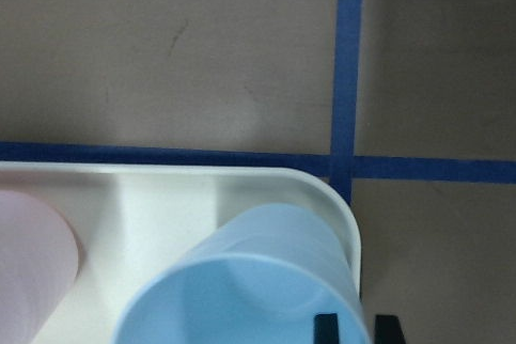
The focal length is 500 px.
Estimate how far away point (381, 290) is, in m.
0.226
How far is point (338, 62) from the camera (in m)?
0.202
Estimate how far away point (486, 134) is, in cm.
20.8
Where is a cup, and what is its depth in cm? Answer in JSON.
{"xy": [225, 319], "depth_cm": 19.8}
